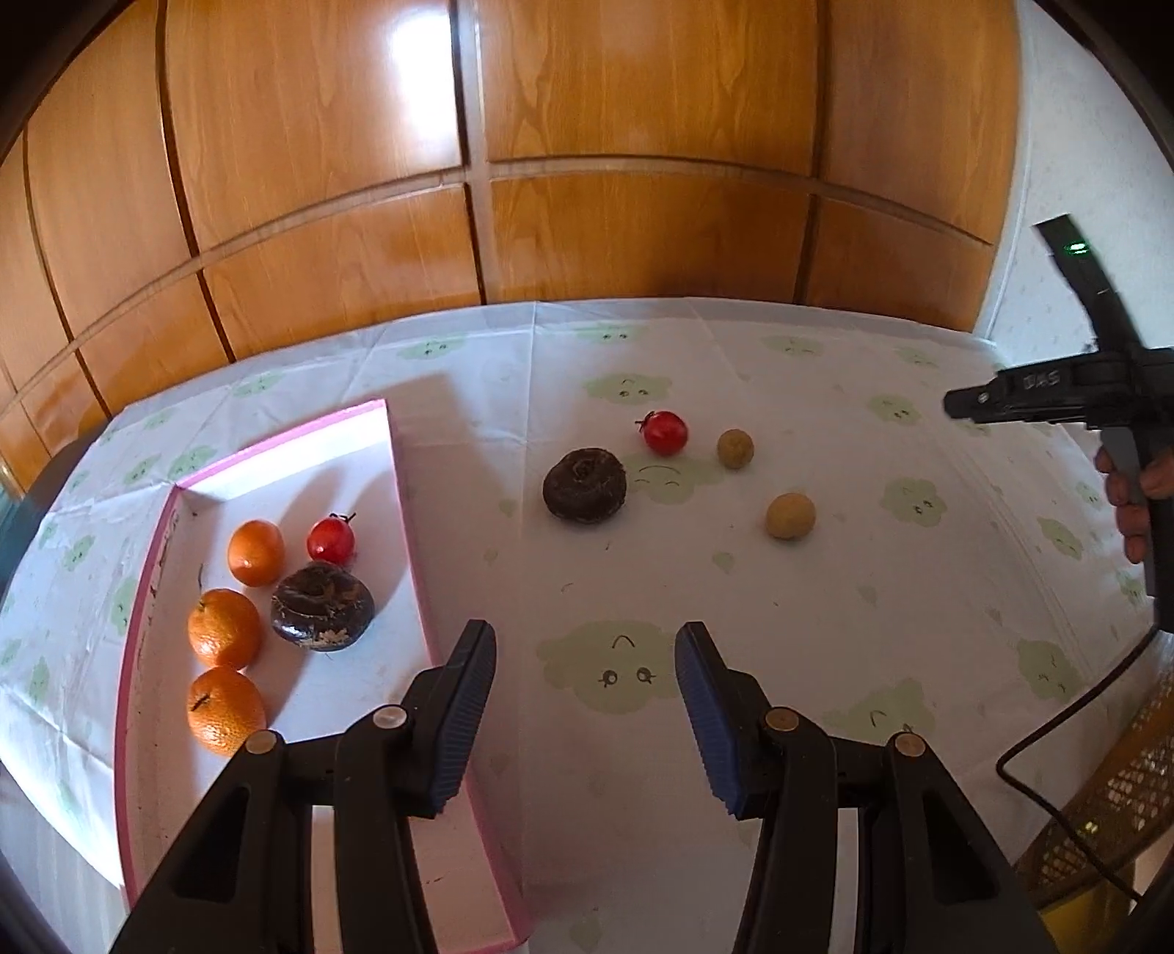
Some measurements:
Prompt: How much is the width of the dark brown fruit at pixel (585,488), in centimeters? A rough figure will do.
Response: 4 centimeters

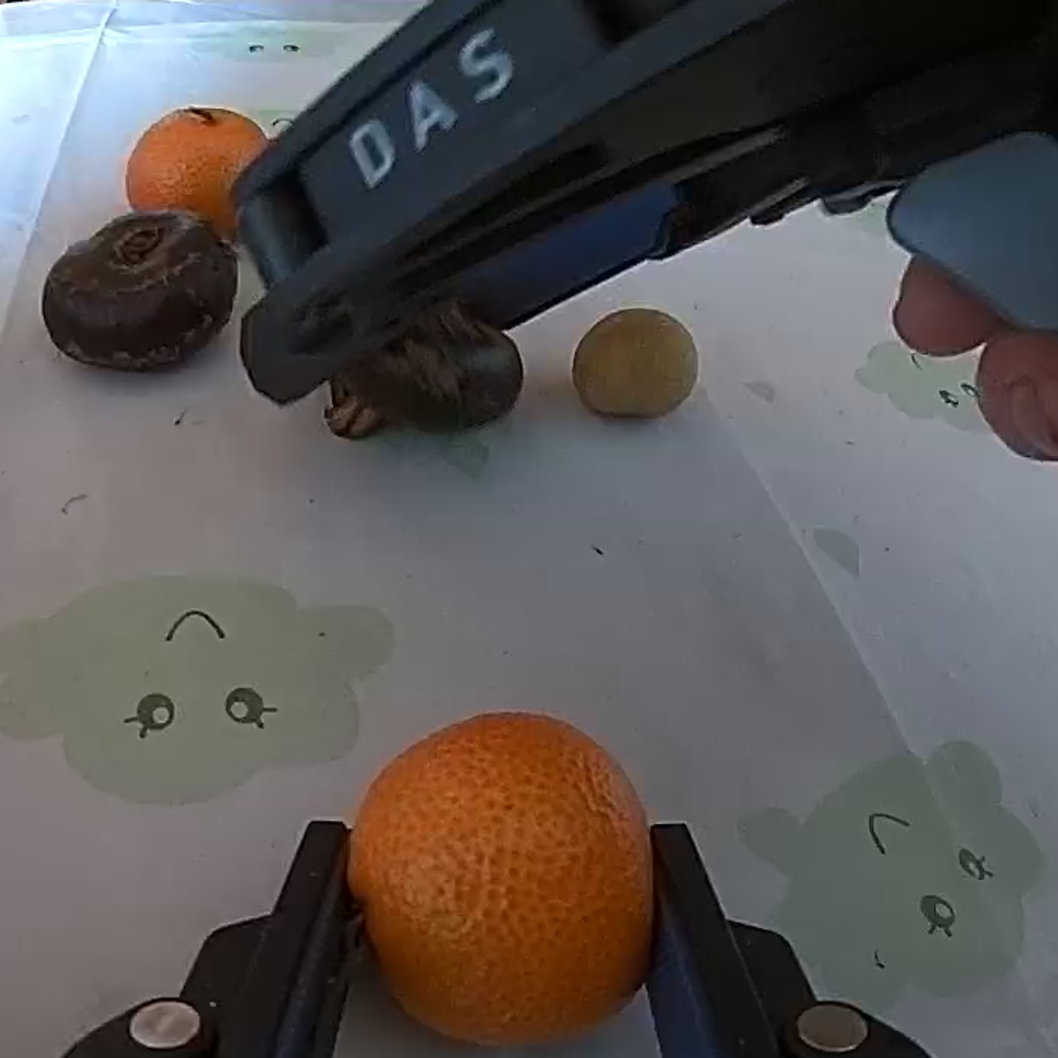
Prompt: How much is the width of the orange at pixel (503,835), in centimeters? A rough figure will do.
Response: 3 centimeters

